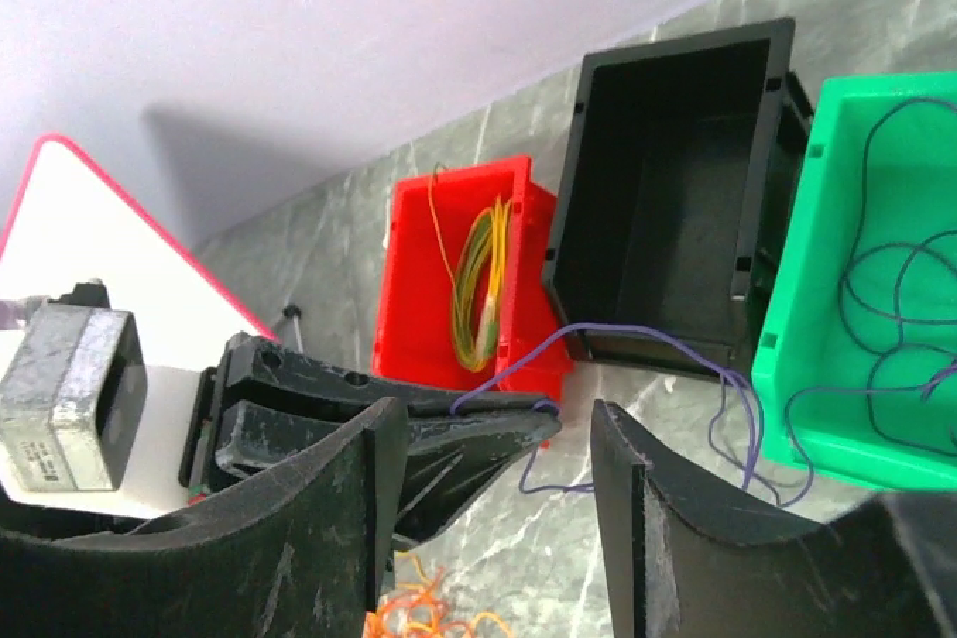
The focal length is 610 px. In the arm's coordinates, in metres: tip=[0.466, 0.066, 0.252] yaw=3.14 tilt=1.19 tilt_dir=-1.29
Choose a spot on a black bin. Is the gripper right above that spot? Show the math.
Black bin: at (692, 109)
Going straight down, the gripper lands at: (761, 448)
Offset right in the image ≈ -0.019 m
Offset up in the image ≈ 0.209 m
Image right, in the arm's axes = (cos(yaw), sin(yaw)) = (cos(3.14), sin(3.14)) = (-1.000, 0.002)
Image up, in the arm's axes = (-sin(yaw), cos(yaw)) = (-0.002, -1.000)
Move = offset right × image right + offset up × image up = -0.019 × (-1.000, 0.002) + 0.209 × (-0.002, -1.000) = (0.019, -0.209) m
New position = tip + move = (0.466, 0.066) + (0.019, -0.209) = (0.485, -0.143) m
Distance to move = √(0.019² + (-0.209)²) = 0.210 m
Lined up (within 0.02 m)? 0.210 ≥ 0.02, so no
